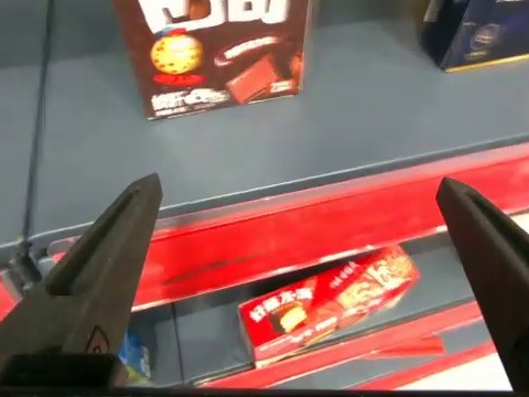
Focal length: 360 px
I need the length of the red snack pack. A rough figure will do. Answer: Looks like 240 mm.
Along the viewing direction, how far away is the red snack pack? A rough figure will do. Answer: 460 mm from the camera.
